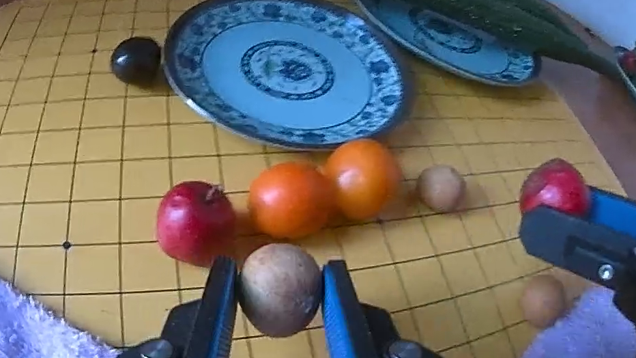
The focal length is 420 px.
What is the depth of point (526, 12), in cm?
28.3
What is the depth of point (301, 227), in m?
0.164
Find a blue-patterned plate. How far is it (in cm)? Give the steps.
Location: (293, 71)
Opposite edges: (169, 32), (407, 108)
Size in the image = sqrt((407 - 169)^2 + (108 - 32)^2) = 250 px
Real size: about 14.5 cm
Depth = focal length * real size / size in the image = 420 * 14.5 / 250 = 24.4 cm
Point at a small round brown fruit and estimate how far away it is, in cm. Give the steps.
Location: (278, 277)
Opposite edges: (280, 244), (280, 337)
Size in the image = 337 - 244 = 93 px
Real size: about 2.6 cm
Depth = focal length * real size / size in the image = 420 * 2.6 / 93 = 11.7 cm
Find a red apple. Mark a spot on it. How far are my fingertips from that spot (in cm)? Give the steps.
Where the fingertips would meet: at (273, 271), depth: about 13.1 cm
Red apple: at (195, 219), depth: about 14.7 cm
Forward = object depth - fingertip depth = 14.7 - 13.1 = 1.6 cm
Right of the fingertips: about -2.8 cm
Down from the fingertips: about -1.4 cm
Total distance = sqrt(forward^2 + right^2 + down^2) = sqrt(1.6^2 + (-2.8)^2 + (-1.4)^2) = 3.5 cm
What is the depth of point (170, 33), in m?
0.232
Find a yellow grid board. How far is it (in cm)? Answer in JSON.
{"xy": [51, 163], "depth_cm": 18.2}
